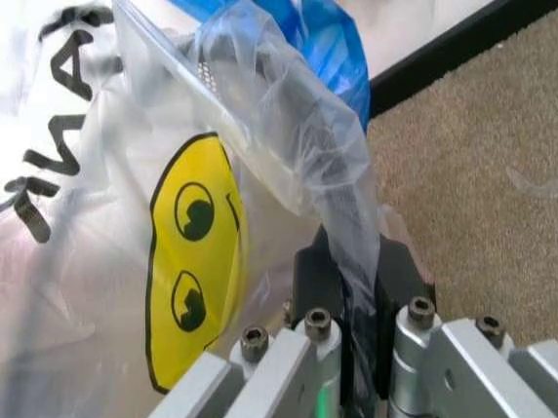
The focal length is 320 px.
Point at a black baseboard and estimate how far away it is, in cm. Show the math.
Location: (460, 36)
Opposite edges: (451, 29), (469, 59)
Apparent span = sqrt((469 - 451)**2 + (59 - 29)**2) = 35 px
True span ~ 4.5 cm
Depth = focal length * true span / apparent span = 320 * 4.5 / 35 = 41.1 cm
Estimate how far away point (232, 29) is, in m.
0.12
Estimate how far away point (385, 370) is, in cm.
9.6
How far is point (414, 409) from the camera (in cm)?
9.0
